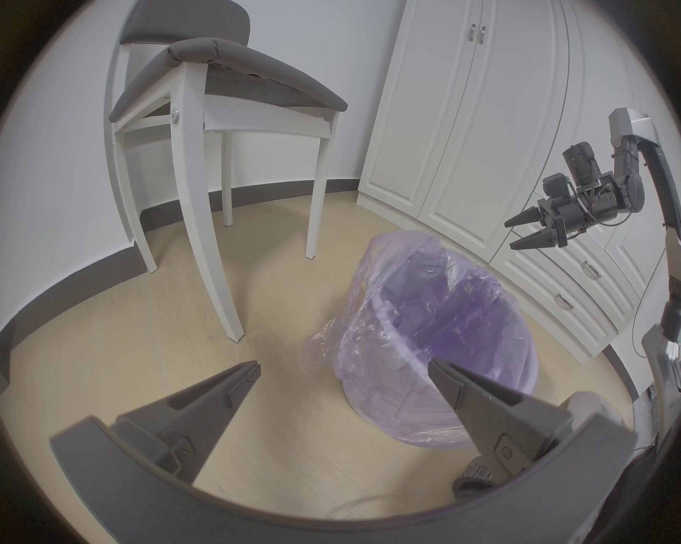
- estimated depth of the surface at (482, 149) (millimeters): 529
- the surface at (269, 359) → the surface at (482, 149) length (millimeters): 982
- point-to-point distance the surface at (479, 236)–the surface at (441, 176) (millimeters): 310
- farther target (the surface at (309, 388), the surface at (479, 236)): surface at (479, 236)
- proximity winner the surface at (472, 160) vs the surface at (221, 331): surface at (221, 331)
